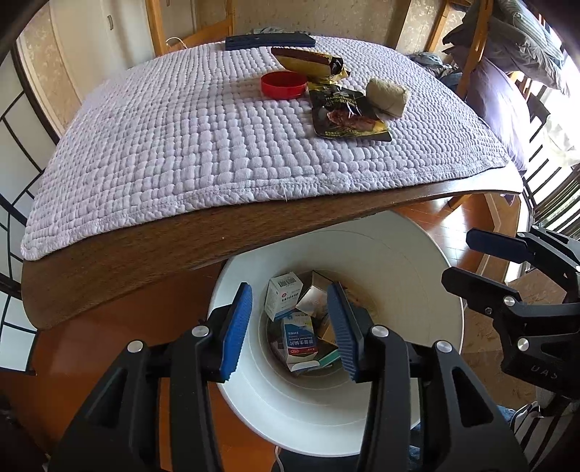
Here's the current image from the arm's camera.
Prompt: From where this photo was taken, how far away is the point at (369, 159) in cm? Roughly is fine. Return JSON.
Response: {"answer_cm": 16}

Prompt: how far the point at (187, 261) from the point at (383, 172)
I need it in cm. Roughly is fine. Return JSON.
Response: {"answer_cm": 15}

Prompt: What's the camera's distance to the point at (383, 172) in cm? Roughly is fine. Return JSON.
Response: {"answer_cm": 15}

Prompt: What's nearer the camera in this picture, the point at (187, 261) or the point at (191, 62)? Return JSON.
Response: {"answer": "point at (187, 261)"}

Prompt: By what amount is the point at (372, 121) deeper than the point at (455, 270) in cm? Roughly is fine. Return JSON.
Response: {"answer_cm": 7}

